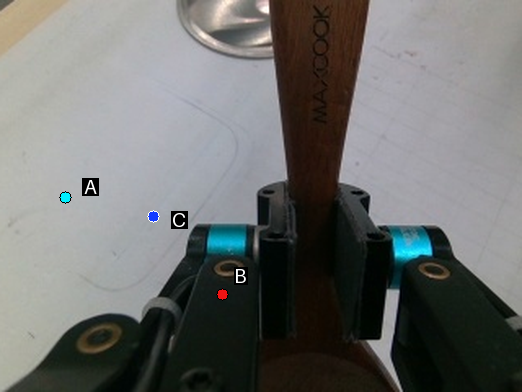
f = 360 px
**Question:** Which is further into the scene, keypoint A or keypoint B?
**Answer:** Keypoint A.

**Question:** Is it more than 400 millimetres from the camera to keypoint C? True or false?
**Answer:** False.

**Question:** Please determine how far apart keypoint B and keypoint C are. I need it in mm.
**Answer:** About 197 millimetres.

